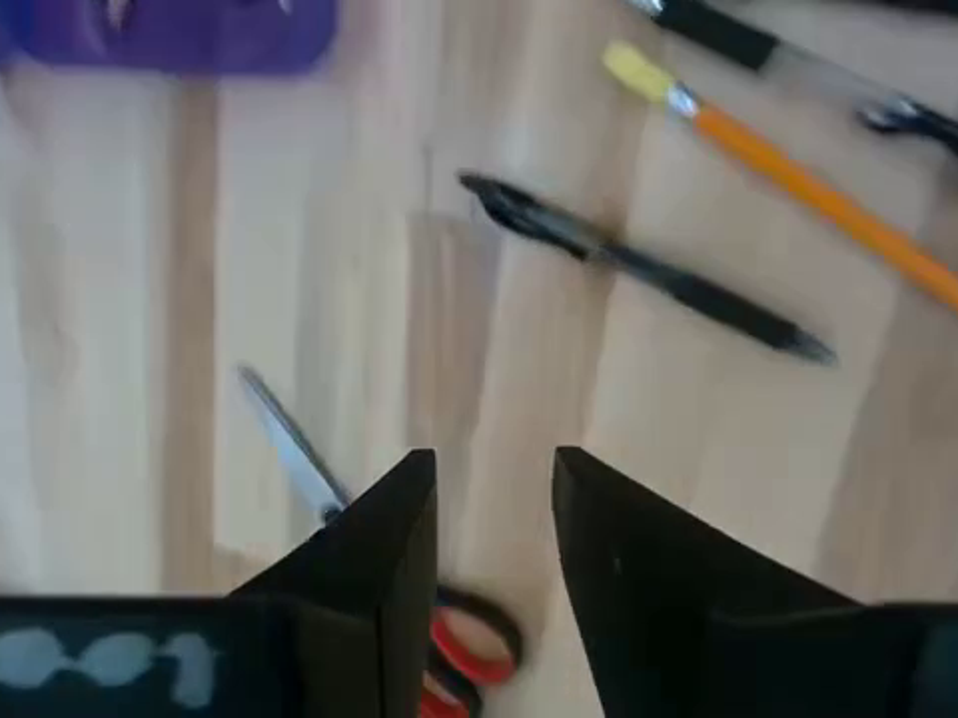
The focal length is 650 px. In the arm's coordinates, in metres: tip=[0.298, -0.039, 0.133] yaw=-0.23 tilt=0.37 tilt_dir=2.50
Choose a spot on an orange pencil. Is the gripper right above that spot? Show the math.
Orange pencil: at (647, 80)
Spot straight below the gripper: (597, 344)
Gap right in the picture ≈ 0.013 m
Gap up in the picture ≈ 0.088 m
Picture right, in the arm's axes = (cos(yaw), sin(yaw)) = (cos(-0.23), sin(-0.23)) = (0.974, -0.228)
Picture up, in the arm's axes = (-sin(yaw), cos(yaw)) = (0.228, 0.974)
Move = gap right × picture right + gap up × picture up = 0.013 × (0.974, -0.228) + 0.088 × (0.228, 0.974) = (0.033, 0.083) m
Goal = tip + move = (0.298, -0.039) + (0.033, 0.083) = (0.331, 0.044) m
Distance to move = √(0.033² + 0.083²) = 0.089 m
Lined up (within 0.02 m)? 0.089 ≥ 0.02, so no
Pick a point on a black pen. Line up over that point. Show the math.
Black pen: at (519, 212)
Spot straight below the gripper: (597, 344)
Gap right in the picture ≈ -0.028 m
Gap up in the picture ≈ 0.047 m
Picture right, in the arm's axes = (cos(yaw), sin(yaw)) = (cos(-0.23), sin(-0.23)) = (0.974, -0.228)
Picture up, in the arm's axes = (-sin(yaw), cos(yaw)) = (0.228, 0.974)
Move = gap right × picture right + gap up × picture up = -0.028 × (0.974, -0.228) + 0.047 × (0.228, 0.974) = (-0.017, 0.052) m
Goal = tip + move = (0.298, -0.039) + (-0.017, 0.052) = (0.281, 0.013) m
Distance to move = √((-0.017)² + 0.052²) = 0.055 m
Lined up already (within 0.02 m)? 0.055 ≥ 0.02, so no
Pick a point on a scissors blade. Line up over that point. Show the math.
Scissors blade: at (320, 489)
Spot straight below the gripper: (597, 344)
Gap right in the picture ≈ -0.121 m
Gap up in the picture ≈ -0.075 m
Picture right, in the arm's axes = (cos(yaw), sin(yaw)) = (cos(-0.23), sin(-0.23)) = (0.974, -0.228)
Picture up, in the arm's axes = (-sin(yaw), cos(yaw)) = (0.228, 0.974)
Move = gap right × picture right + gap up × picture up = -0.121 × (0.974, -0.228) + (-0.075) × (0.228, 0.974) = (-0.135, -0.045) m
Goal = tip + move = (0.298, -0.039) + (-0.135, -0.045) = (0.163, -0.084) m
Distance to move = √((-0.135)² + (-0.045)²) = 0.142 m
Lined up already (within 0.02 m)? 0.142 ≥ 0.02, so no
